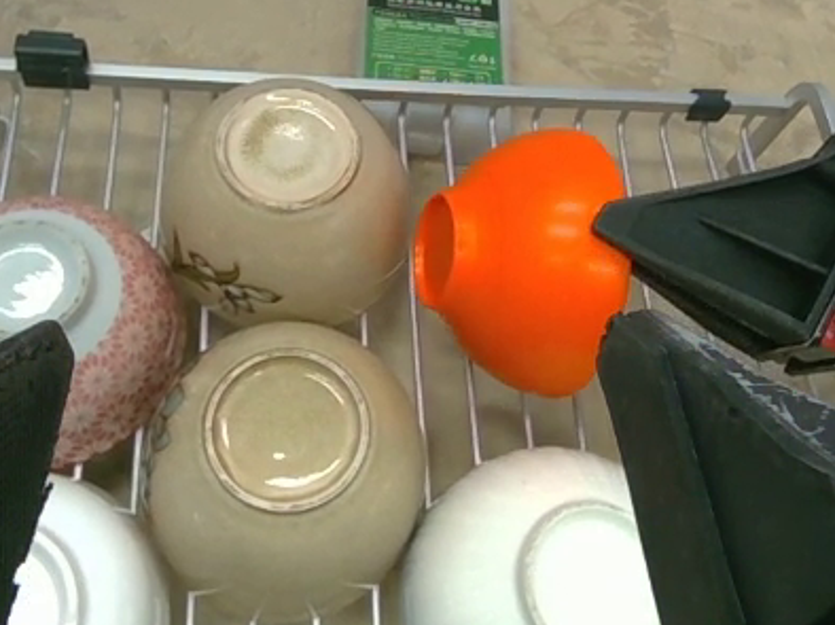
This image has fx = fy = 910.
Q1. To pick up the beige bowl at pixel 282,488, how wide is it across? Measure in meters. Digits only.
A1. 0.099

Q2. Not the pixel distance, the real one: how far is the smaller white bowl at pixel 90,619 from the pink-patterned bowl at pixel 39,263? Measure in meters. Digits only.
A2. 0.125

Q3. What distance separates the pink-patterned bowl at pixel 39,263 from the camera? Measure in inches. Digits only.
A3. 13.3

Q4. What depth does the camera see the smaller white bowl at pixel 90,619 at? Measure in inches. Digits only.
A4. 11.5

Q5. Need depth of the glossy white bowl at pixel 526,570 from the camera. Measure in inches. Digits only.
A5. 11.9

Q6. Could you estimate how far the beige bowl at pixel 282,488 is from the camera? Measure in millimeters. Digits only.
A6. 306

